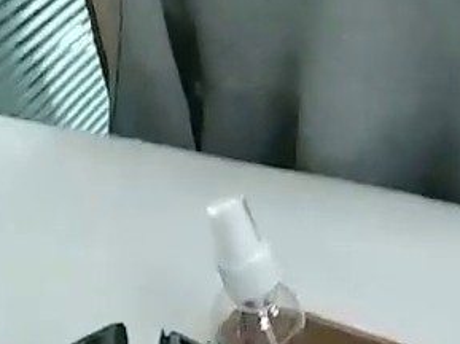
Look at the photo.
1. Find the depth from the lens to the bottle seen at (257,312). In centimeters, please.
approx. 30.0 centimeters
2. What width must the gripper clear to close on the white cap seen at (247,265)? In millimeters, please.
approx. 20 millimeters
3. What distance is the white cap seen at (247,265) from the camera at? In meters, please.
approx. 0.288 meters
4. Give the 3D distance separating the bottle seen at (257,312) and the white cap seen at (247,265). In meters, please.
approx. 0.025 meters
